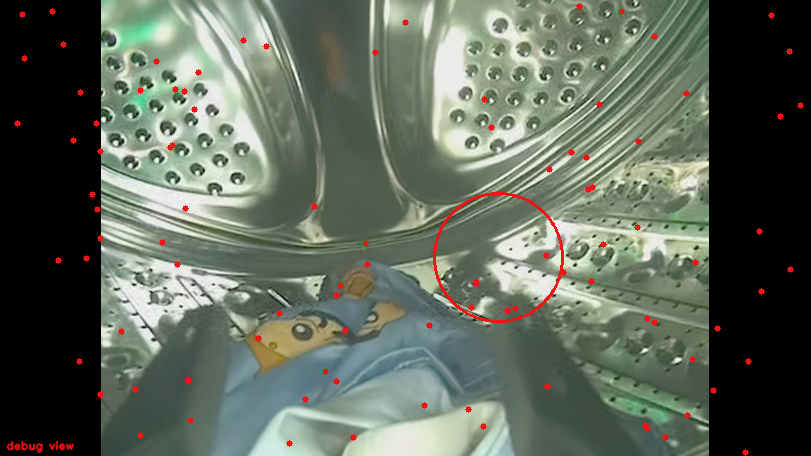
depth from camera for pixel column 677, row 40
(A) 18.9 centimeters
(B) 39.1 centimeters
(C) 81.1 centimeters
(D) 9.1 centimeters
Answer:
B
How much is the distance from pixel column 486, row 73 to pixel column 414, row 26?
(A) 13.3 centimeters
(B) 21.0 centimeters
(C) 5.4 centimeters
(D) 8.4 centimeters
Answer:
C
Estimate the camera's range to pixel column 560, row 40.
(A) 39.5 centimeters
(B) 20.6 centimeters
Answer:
A
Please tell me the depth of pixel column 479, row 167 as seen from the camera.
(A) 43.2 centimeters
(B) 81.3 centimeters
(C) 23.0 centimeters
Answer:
A
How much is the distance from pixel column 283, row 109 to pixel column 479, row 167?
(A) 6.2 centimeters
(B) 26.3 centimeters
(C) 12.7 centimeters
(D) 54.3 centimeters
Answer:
C
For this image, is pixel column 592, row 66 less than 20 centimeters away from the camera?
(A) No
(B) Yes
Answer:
A
